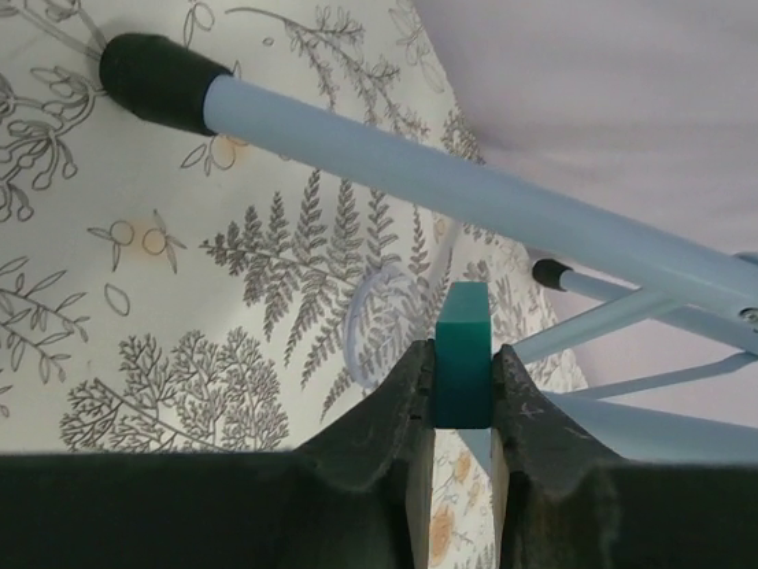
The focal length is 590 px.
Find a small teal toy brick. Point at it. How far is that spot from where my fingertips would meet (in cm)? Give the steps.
Where the fingertips would meet: pixel (460, 352), depth ≈ 14.9 cm
Small teal toy brick: pixel (463, 395), depth ≈ 13.4 cm
Forward = object depth - fingertip depth = 13.4 - 14.9 = -1.5 cm
Right of the fingertips ≈ 0.1 cm
Down from the fingertips ≈ 0.8 cm
Distance = sqrt(forward^2 + right^2 + down^2) = sqrt((-1.5)^2 + 0.1^2 + 0.8^2) = 1.7 cm
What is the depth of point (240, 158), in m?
0.177
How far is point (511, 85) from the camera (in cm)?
28.1
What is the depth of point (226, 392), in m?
0.179
